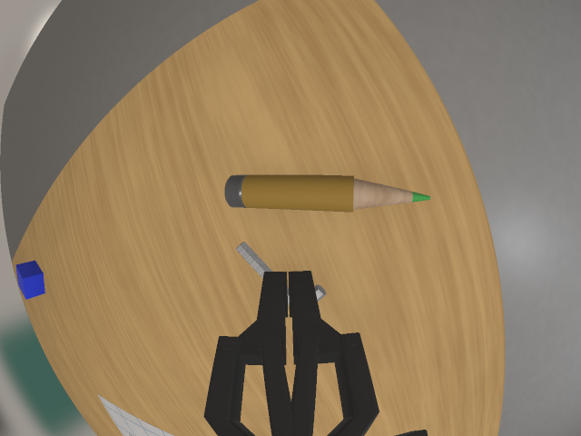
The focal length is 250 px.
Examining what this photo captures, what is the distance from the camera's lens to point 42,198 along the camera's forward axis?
1516 mm

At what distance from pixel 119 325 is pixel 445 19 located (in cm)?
134.0

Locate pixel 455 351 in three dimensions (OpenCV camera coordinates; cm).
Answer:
(8.8, 7.2, 10.1)

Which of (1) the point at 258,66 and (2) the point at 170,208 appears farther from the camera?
(2) the point at 170,208

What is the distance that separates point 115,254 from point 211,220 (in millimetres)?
93

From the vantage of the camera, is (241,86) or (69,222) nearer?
(241,86)

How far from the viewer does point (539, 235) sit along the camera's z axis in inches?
26.71

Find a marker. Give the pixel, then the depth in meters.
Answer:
[312,193], 0.098 meters

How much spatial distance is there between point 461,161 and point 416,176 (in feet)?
0.080

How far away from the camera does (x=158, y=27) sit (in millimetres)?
1030

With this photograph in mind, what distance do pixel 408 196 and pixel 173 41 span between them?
1469 millimetres

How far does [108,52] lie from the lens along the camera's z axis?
115.3 cm

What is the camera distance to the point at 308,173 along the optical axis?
0.368 feet

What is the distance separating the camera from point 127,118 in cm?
13.9

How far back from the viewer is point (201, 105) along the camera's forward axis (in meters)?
0.123

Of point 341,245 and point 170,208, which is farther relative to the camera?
point 170,208

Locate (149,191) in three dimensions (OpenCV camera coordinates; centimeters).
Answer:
(-8.7, -1.6, 13.7)

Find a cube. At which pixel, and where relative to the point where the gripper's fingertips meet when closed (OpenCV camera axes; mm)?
[30,279], offset (-322, 48, 75)

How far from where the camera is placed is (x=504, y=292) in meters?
0.742
